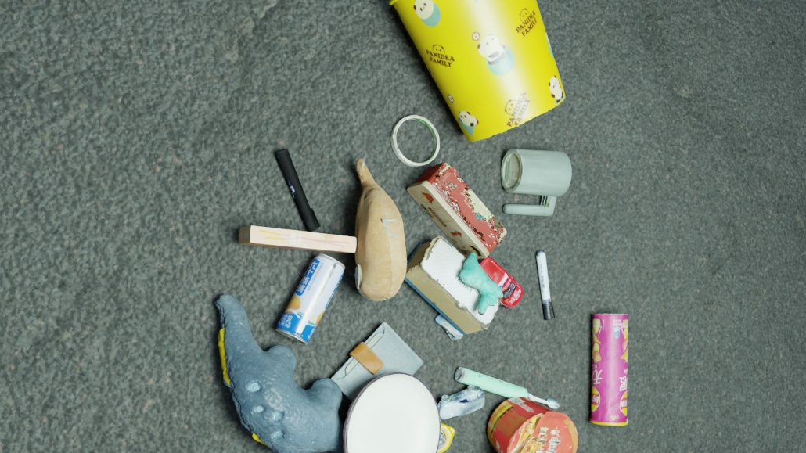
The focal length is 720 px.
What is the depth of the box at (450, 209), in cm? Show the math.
Edge pixels: (424, 171), (493, 250)
Physical size across the line of sight ≈ 17.6 cm
Apparent size = √((493 − 424)² + (250 − 171)²) = 105 px
Depth = focal length × physical size / apparent size = 720 × 17.6 / 105 = 120.7 cm
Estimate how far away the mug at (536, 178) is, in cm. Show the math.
Edge pixels: (501, 181), (571, 181)
Physical size across the line of sight ≈ 12.7 cm
Apparent size = 571 − 501 = 70 px
Depth = focal length × physical size / apparent size = 720 × 12.7 / 70 = 130.6 cm
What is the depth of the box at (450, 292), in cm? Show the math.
Edge pixels: (414, 250), (491, 321)
Physical size across the line of sight ≈ 17.6 cm
Apparent size = √((491 − 414)² + (321 − 250)²) = 105 px
Depth = focal length × physical size / apparent size = 720 × 17.6 / 105 = 120.7 cm
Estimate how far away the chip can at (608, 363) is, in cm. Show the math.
Edge pixels: (609, 313), (608, 426)
Physical size across the line of sight ≈ 21.6 cm
Apparent size = √((609 − 608)² + (426 − 313)²) = 113 px
Depth = focal length × physical size / apparent size = 720 × 21.6 / 113 = 137.6 cm
